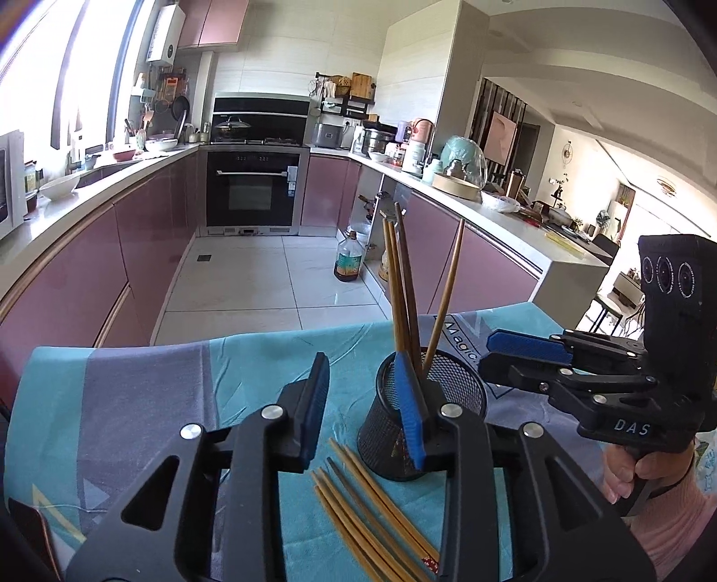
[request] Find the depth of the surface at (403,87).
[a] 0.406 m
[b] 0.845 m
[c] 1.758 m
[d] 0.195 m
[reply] [c] 1.758 m
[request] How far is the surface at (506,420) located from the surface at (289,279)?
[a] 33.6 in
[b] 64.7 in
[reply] [b] 64.7 in
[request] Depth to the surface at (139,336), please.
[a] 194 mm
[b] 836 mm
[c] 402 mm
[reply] [b] 836 mm
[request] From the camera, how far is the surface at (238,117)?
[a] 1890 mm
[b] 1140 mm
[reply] [a] 1890 mm
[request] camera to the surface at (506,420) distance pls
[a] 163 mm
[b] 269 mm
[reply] [b] 269 mm
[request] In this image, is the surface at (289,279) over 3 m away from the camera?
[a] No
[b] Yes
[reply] [a] No
